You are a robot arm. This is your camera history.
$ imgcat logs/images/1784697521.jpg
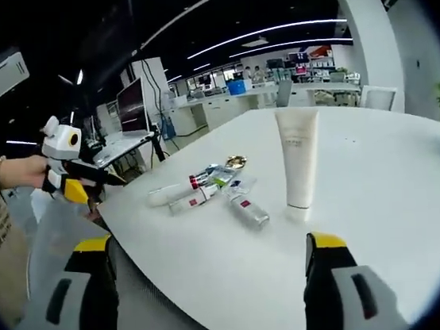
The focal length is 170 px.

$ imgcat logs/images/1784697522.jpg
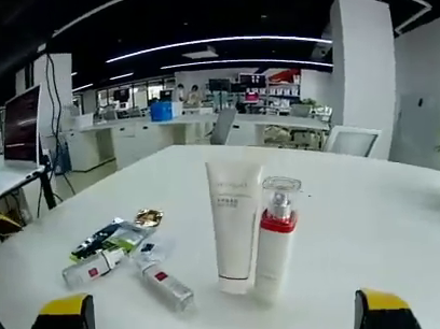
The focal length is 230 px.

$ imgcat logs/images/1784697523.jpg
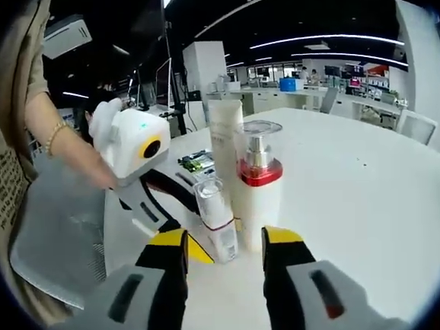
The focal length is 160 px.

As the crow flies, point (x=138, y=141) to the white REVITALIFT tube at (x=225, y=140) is 8.9cm.
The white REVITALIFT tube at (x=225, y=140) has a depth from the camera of 17.1cm.
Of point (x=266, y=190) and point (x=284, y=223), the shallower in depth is point (x=266, y=190).
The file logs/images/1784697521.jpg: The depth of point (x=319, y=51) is 375.3cm.
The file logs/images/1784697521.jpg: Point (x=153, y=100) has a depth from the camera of 404.5cm.
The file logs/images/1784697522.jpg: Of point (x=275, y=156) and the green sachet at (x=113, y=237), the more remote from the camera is point (x=275, y=156).
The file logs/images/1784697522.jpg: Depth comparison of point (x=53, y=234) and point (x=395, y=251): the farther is point (x=53, y=234).
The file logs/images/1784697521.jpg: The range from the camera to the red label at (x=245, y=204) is 29.3cm.
